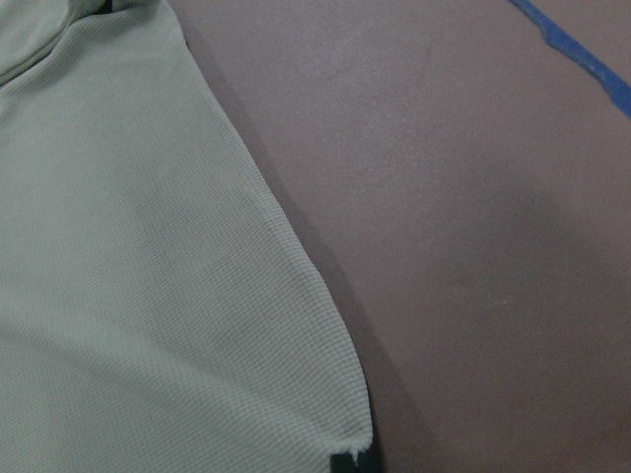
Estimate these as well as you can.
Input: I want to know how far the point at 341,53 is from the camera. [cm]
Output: 23.8 cm.
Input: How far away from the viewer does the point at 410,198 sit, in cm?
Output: 19.8 cm.
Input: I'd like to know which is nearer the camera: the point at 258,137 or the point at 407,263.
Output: The point at 407,263.
